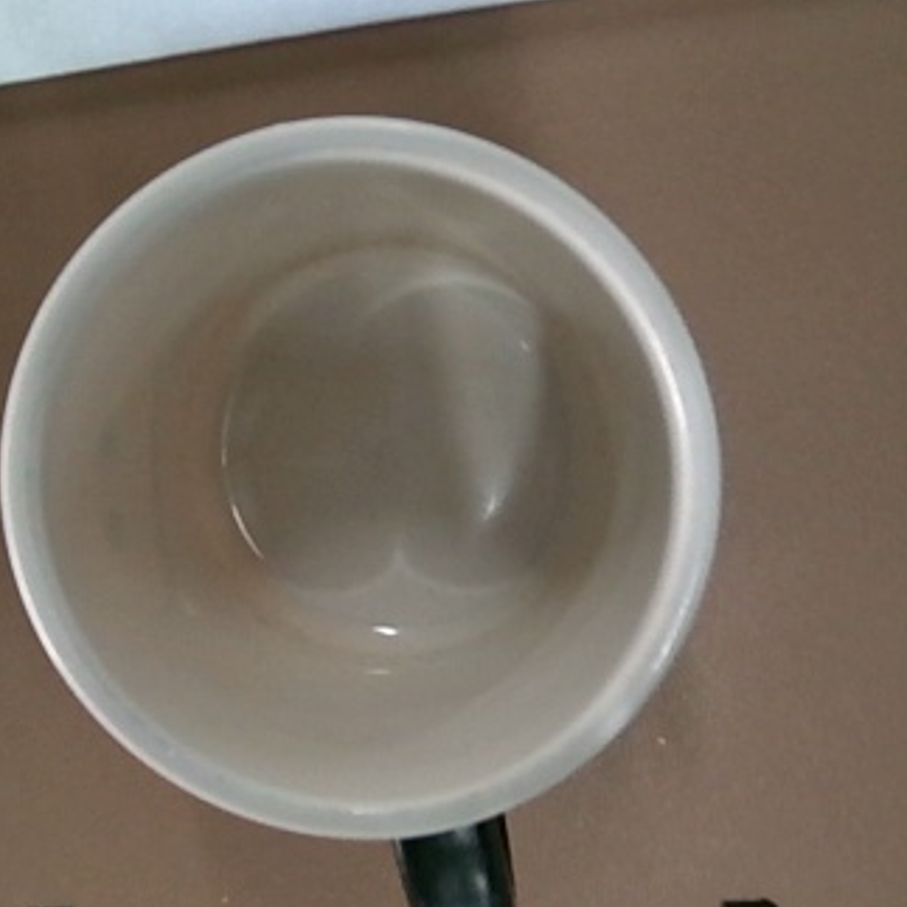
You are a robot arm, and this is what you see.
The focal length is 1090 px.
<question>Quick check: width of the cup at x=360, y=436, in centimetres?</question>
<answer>Around 9.5 centimetres across.</answer>
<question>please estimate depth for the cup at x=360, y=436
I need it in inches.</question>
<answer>I'd say 8.9 inches.</answer>
